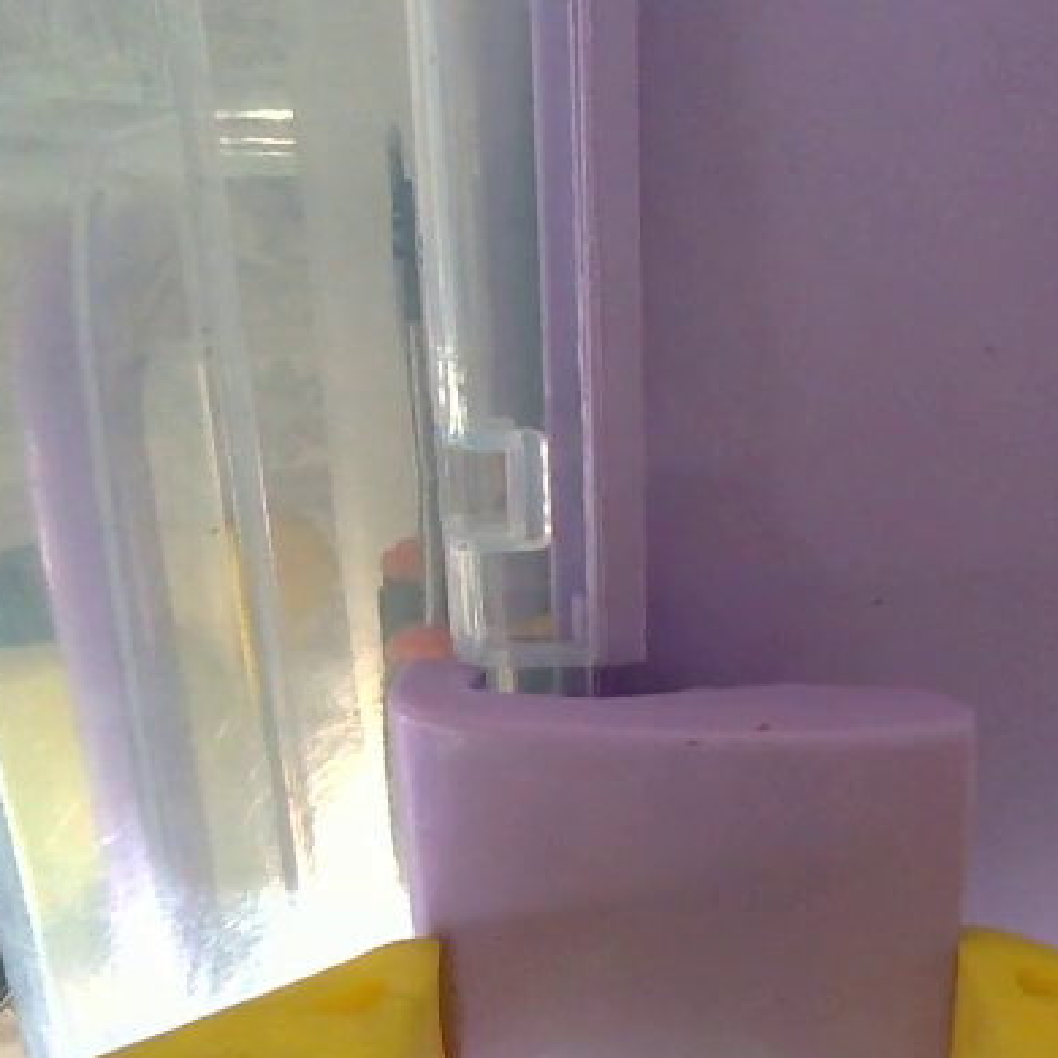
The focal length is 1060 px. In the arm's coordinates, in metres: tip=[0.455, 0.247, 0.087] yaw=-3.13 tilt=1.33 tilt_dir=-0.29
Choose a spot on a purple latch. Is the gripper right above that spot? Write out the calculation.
Purple latch: at (690, 912)
Spot straight below the gripper: (696, 988)
Gap right in the picture: about 0.009 m
Gap up in the picture: about 0.012 m
Picture right, in the arm's axes = (cos(yaw), sin(yaw)) = (cos(-3.13), sin(-3.13)) = (-1.000, -0.012)
Picture up, in the arm's axes = (-sin(yaw), cos(yaw)) = (0.012, -1.000)
Move = gap right * picture right + gap up * picture up = 0.009 * (-1.000, -0.012) + 0.012 * (0.012, -1.000) = (-0.009, -0.012) m
New position = tip + move = (0.455, 0.247) + (-0.009, -0.012) = (0.446, 0.235) m
Length of the move = sqrt((-0.009)^2 + (-0.012)^2) = 0.015 m
Lined up (within 0.02 m)? 0.015 < 0.02, so yes
